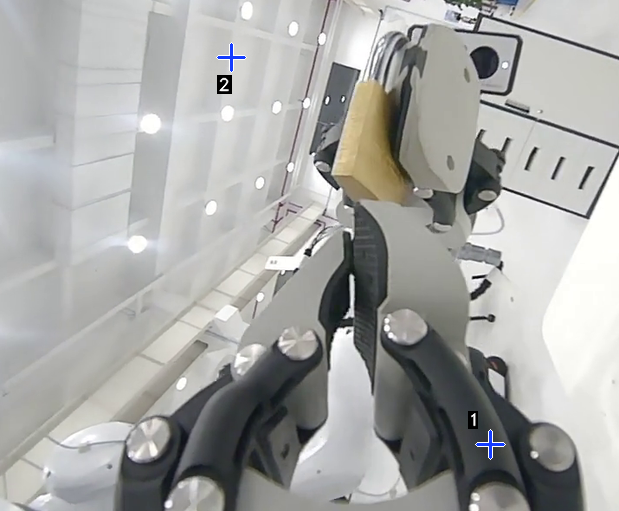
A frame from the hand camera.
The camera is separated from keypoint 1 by 0.08 meters.
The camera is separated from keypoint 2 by 5.94 meters.
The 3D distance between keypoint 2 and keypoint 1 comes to 6.67 meters.
